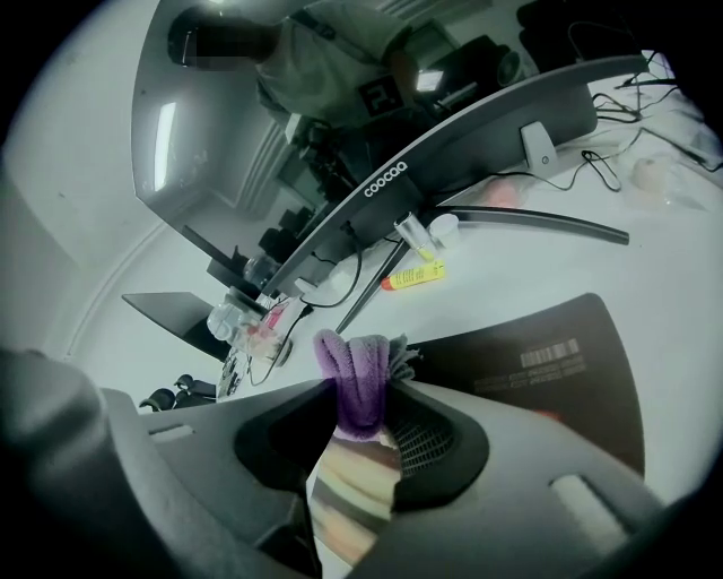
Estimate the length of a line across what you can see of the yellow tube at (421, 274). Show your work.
Actual span ≈ 7.9 cm
Edges: (381, 285), (444, 268)
Apparent span = √((444 - 381)² + (285 - 268)²) = 65 px
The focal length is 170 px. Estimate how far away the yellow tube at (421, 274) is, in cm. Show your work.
Depth = focal length · actual span / apparent span = 170 · 7.9 / 65 = 20.7 cm
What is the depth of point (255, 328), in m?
0.318
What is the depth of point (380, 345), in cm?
10.9
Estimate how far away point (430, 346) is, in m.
0.134
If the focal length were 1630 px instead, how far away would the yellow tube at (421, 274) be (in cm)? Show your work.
Depth = focal length · actual span / apparent span = 1630 · 7.9 / 65 = 198.1 cm
